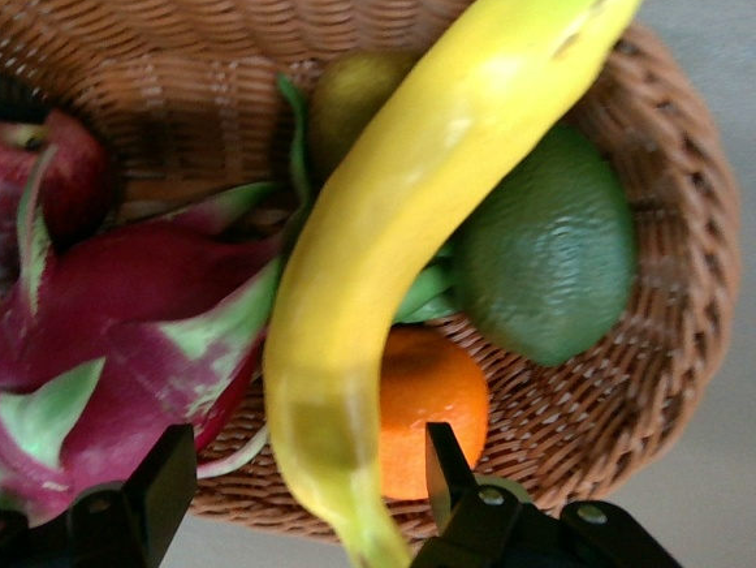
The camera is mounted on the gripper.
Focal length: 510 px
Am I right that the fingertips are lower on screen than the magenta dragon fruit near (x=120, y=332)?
yes
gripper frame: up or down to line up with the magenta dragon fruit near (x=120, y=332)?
up
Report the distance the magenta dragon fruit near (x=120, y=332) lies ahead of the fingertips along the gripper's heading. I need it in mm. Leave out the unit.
12
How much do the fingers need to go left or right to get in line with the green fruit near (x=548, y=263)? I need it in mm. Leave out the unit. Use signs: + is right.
+76
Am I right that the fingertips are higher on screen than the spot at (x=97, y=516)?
yes
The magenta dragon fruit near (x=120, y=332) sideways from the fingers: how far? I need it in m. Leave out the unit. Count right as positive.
-0.065
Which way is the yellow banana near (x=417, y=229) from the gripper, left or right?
right
